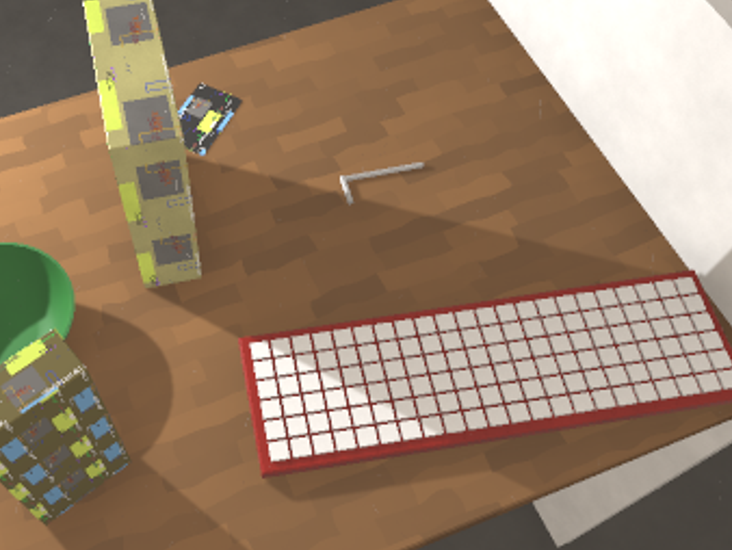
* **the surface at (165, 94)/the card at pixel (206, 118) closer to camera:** the surface at (165, 94)
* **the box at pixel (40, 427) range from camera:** 495 millimeters
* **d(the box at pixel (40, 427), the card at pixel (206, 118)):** 451 millimeters
